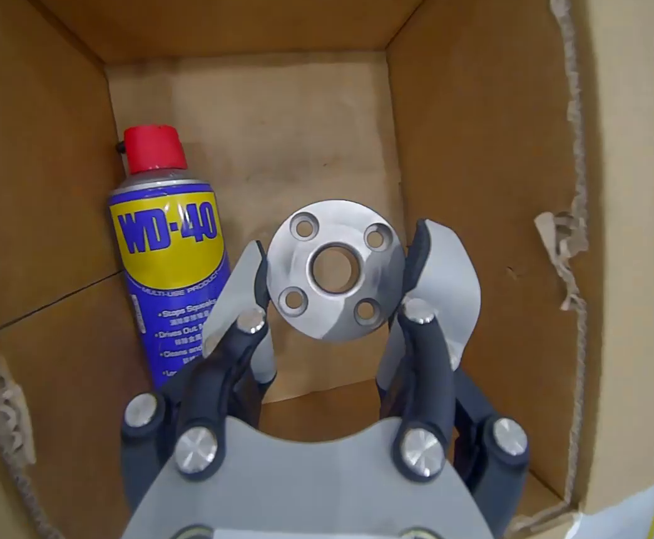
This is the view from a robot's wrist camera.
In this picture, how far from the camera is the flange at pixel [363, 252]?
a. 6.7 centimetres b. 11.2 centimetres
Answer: b
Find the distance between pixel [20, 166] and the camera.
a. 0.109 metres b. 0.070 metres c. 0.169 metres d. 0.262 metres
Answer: a
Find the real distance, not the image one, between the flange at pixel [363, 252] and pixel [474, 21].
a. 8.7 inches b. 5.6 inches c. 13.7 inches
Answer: b
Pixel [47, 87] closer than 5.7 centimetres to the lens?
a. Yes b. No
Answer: b
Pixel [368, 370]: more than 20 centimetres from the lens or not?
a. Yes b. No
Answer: a
